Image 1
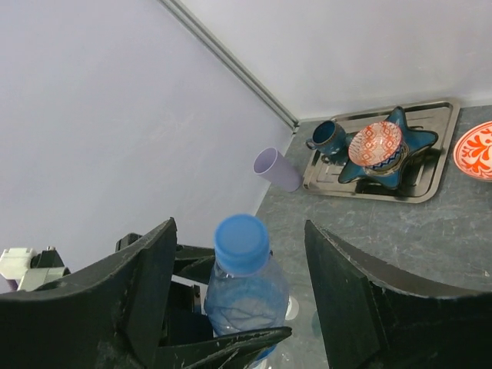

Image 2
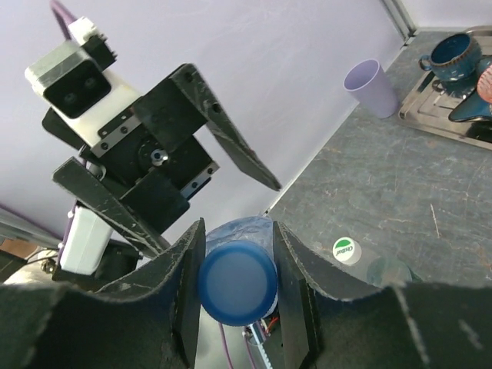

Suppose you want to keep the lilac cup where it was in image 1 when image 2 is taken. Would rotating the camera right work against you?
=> no
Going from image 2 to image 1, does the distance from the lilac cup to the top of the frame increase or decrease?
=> increase
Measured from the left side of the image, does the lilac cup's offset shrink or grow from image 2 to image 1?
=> shrink
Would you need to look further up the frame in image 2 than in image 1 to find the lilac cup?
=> yes
